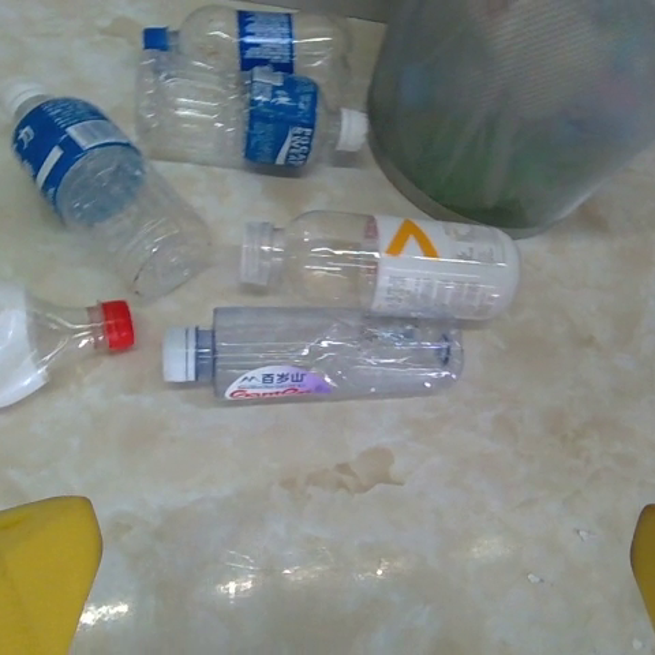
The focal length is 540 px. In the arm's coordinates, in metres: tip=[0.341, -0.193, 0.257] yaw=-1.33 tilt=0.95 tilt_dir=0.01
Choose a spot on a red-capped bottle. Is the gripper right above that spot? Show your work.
Red-capped bottle: at (3, 343)
Spot straight below the gripper: (230, 571)
Offset right in the picture ≈ -0.133 m
Offset up in the picture ≈ 0.105 m
Picture right, in the arm's axes = (cos(yaw), sin(yaw)) = (cos(-1.33), sin(-1.33)) = (0.238, -0.971)
Picture up, in the arm's axes = (-sin(yaw), cos(yaw)) = (0.971, 0.238)
Move = offset right × picture right + offset up × picture up = -0.133 × (0.238, -0.971) + 0.105 × (0.971, 0.238) = (0.070, 0.154) m
New position = tip + move = (0.341, -0.193) + (0.070, 0.154) = (0.411, -0.039) m
Length of the move = √(0.070² + 0.154²) = 0.169 m
Lined up (within 0.02 m)? 0.169 ≥ 0.02, so no
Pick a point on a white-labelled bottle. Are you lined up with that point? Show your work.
White-labelled bottle: at (399, 264)
Spot straight below the gripper: (230, 571)
Offset right in the picture ≈ 0.076 m
Offset up in the picture ≈ 0.176 m
Picture right, in the arm's axes = (cos(yaw), sin(yaw)) = (cos(-1.33), sin(-1.33)) = (0.238, -0.971)
Picture up, in the arm's axes = (-sin(yaw), cos(yaw)) = (0.971, 0.238)
Move = offset right × picture right + offset up × picture up = 0.076 × (0.238, -0.971) + 0.176 × (0.971, 0.238) = (0.189, -0.032) m
New position = tip + move = (0.341, -0.193) + (0.189, -0.032) = (0.530, -0.225) m
Length of the move = √(0.189² + (-0.032)²) = 0.192 m
Lined up (within 0.02 m)? 0.192 ≥ 0.02, so no
